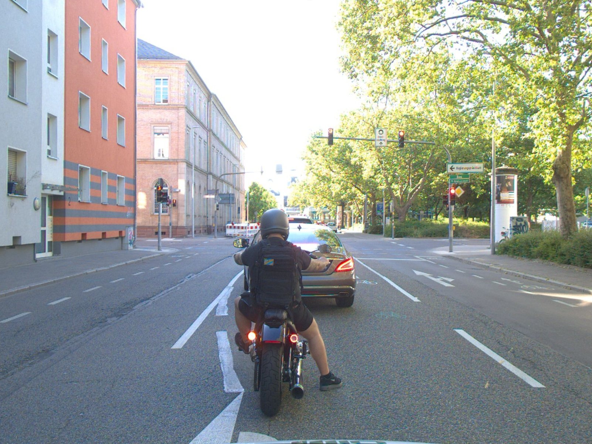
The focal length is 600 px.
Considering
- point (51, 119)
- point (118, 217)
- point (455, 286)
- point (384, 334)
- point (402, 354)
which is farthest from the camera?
point (118, 217)

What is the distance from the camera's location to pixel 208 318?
31.0 feet

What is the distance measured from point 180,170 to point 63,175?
2648cm

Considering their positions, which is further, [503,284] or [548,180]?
[548,180]

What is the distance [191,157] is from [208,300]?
4086cm

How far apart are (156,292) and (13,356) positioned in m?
6.21

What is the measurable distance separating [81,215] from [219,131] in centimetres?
4541

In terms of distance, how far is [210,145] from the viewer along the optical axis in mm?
60730

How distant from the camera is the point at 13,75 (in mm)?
18637

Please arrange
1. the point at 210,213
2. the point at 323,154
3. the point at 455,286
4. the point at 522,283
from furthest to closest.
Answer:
the point at 323,154 > the point at 210,213 > the point at 522,283 > the point at 455,286

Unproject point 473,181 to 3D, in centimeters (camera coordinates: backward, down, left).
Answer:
(-5842, -377, -1743)

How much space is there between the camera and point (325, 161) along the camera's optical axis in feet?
254

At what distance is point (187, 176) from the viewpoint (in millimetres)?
49405

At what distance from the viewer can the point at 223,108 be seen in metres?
66.9

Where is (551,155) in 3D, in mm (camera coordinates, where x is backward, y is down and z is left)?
(-21538, -2288, -9284)

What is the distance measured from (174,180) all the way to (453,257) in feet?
92.2

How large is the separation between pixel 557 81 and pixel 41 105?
1643cm

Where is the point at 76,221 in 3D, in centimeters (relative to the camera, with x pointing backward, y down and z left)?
(-2300, -3, 839)

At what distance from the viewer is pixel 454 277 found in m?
16.6

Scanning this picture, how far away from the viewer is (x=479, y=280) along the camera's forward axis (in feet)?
52.9

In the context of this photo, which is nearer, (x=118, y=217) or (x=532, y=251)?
(x=532, y=251)

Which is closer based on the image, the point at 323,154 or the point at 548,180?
the point at 548,180

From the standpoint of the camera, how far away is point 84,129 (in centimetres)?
2392
